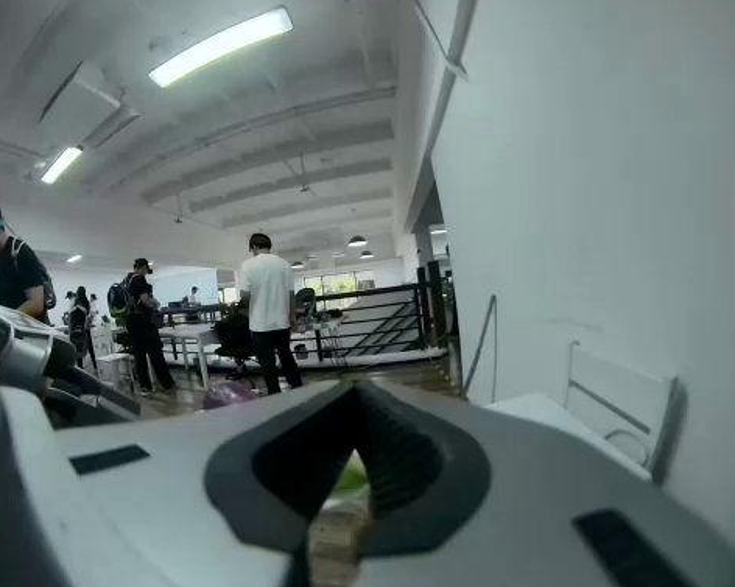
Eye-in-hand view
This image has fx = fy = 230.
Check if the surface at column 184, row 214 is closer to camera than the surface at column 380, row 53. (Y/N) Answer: N.
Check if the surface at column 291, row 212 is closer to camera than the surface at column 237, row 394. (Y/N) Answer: N.
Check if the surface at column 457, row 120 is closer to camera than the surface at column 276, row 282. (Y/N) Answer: Y.
